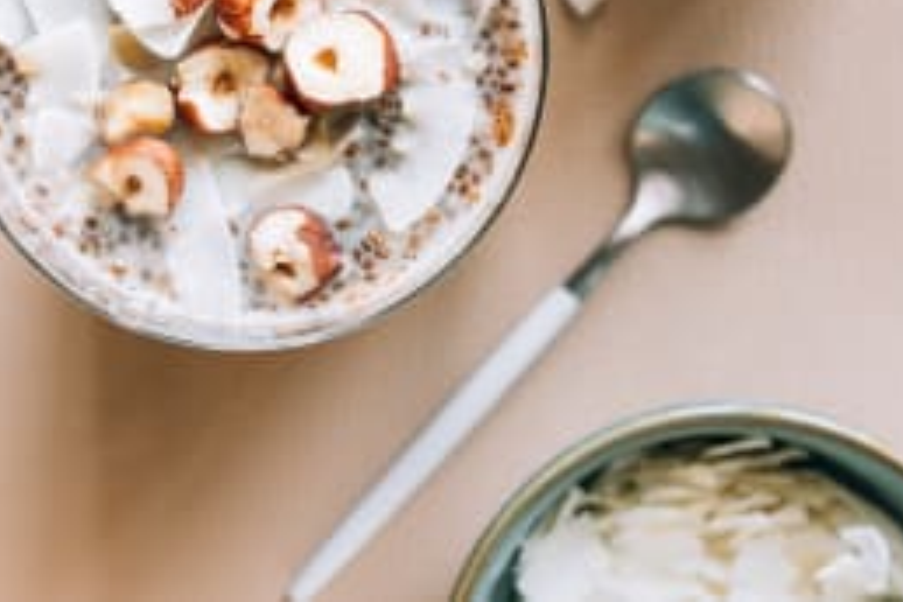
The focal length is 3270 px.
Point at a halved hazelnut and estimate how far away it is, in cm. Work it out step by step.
Position in the image: (341, 61)
Edges: (285, 68), (397, 50)
Apparent size = √((397 - 285)² + (68 - 50)²) = 113 px
Real size ≈ 1.6 cm
Distance from the camera = focal length · real size / apparent size = 3270 · 1.6 / 113 = 46.3 cm
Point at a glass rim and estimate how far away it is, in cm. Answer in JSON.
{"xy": [250, 337], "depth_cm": 46.0}
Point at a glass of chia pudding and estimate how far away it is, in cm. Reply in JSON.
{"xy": [246, 50], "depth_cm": 45.3}
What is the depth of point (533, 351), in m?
0.493
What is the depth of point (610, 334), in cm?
50.1
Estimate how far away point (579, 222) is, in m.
0.502
